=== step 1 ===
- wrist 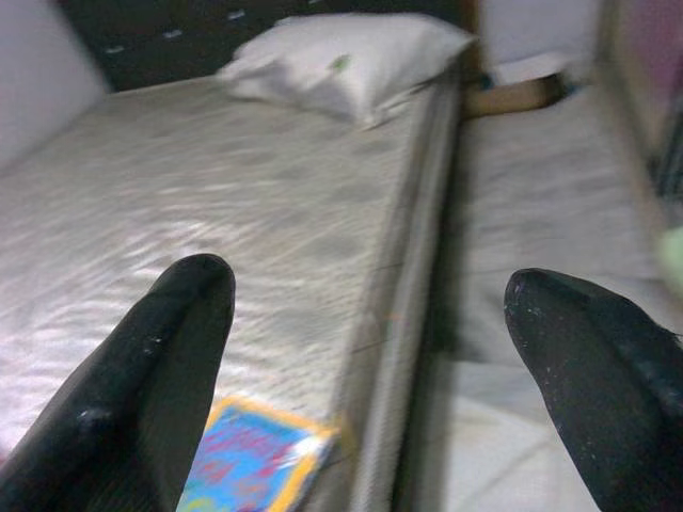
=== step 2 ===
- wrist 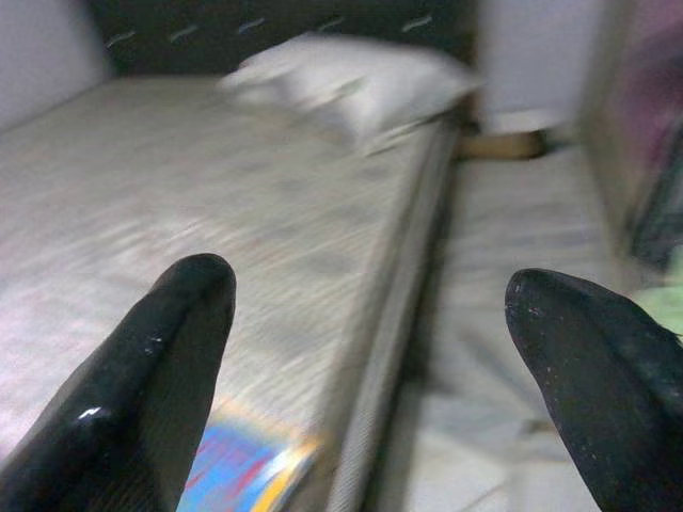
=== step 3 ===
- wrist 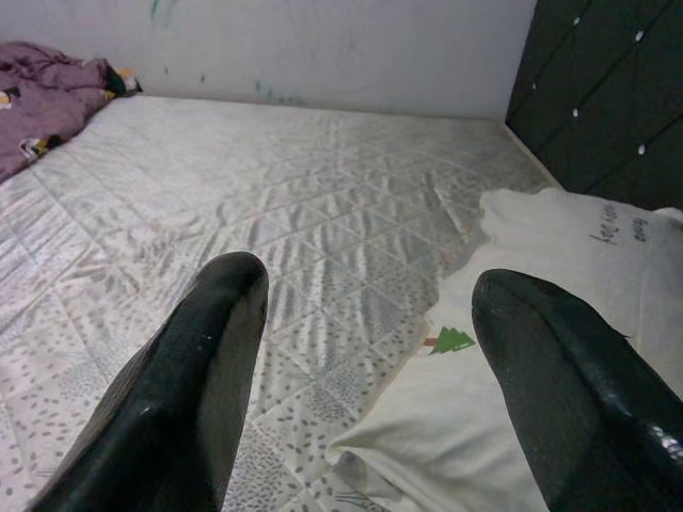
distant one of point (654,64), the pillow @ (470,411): Point (654,64).
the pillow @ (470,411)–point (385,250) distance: 43.2 cm.
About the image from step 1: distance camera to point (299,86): 108.0 cm.
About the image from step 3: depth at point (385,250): 80.9 cm.
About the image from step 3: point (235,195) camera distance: 93.9 cm.
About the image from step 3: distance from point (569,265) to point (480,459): 26.4 cm.
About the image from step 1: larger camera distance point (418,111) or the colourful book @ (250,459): Point (418,111).
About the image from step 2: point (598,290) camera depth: 7.9 cm.
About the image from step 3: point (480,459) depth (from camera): 39.4 cm.
